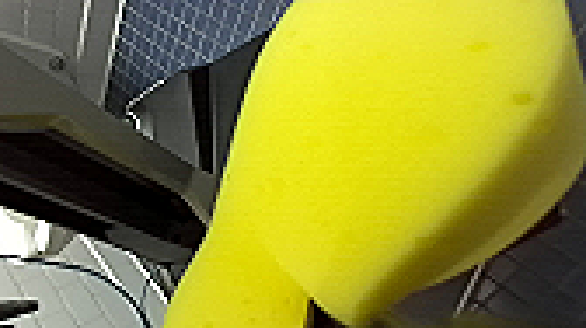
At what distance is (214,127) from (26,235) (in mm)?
455

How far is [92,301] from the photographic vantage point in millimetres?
997

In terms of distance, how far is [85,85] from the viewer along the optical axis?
112.9 centimetres

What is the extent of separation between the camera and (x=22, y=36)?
0.914 meters

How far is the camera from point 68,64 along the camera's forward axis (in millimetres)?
1036

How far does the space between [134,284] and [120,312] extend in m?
0.114

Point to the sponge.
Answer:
(392, 158)

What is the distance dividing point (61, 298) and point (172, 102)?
863 millimetres

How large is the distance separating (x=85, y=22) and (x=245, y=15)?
2.088 feet

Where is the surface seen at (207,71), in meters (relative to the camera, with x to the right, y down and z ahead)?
(-0.138, -0.171, 0.546)

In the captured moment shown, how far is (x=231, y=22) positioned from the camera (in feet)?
2.608

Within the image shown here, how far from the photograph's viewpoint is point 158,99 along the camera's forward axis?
0.552m

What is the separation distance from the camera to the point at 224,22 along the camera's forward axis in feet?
2.657

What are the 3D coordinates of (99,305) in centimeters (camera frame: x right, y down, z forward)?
(-61.2, 45.8, 99.9)

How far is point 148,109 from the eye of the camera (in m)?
0.572
